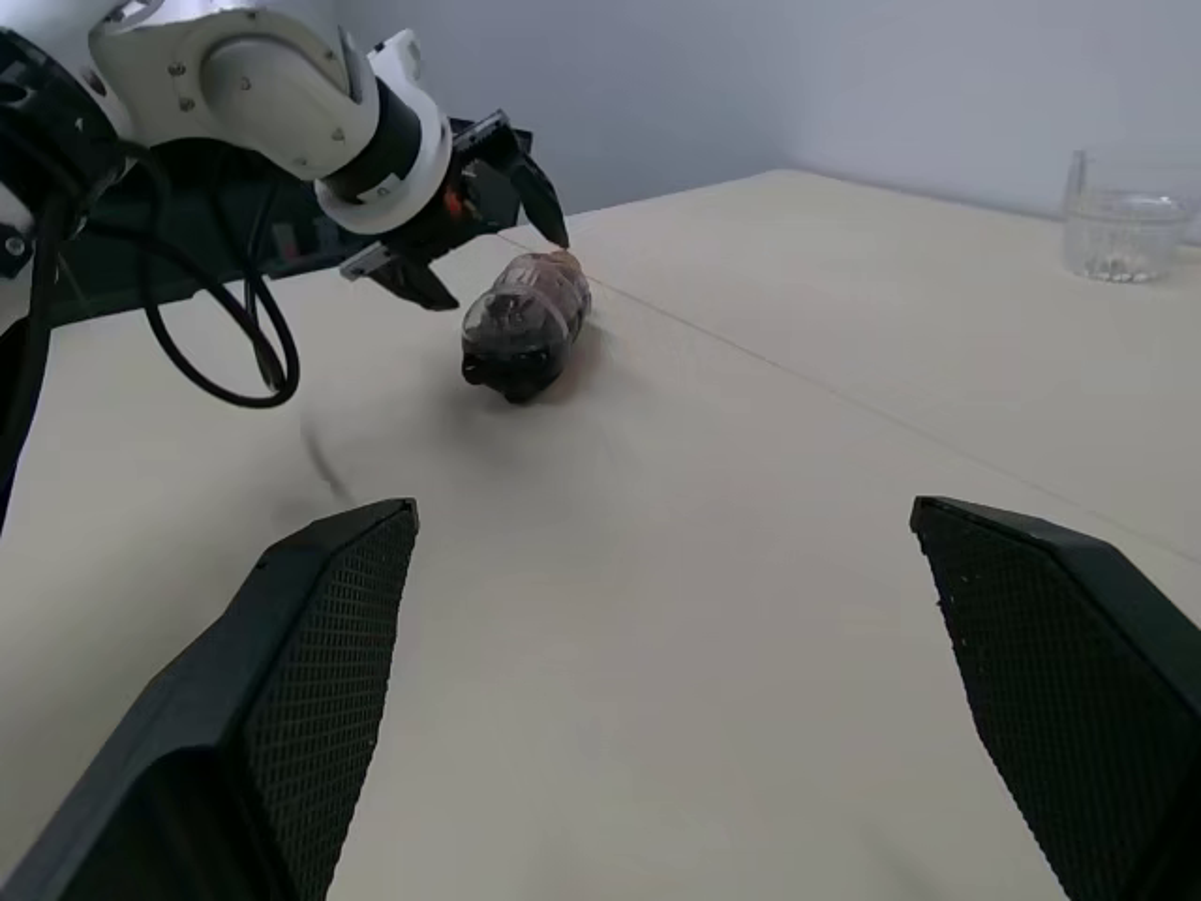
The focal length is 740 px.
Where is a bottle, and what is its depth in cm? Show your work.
Position in the image: (528, 321)
Endpoints: (478, 299), (574, 343)
Span in pixels = √((574 - 478)² + (343 - 299)²) = 106 px
Actual span ≈ 6.1 cm
Distance = focal length × actual span / span in pixels = 740 × 6.1 / 106 = 42.6 cm
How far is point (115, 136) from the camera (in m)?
0.244
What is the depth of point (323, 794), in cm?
7.0
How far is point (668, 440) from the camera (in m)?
0.377
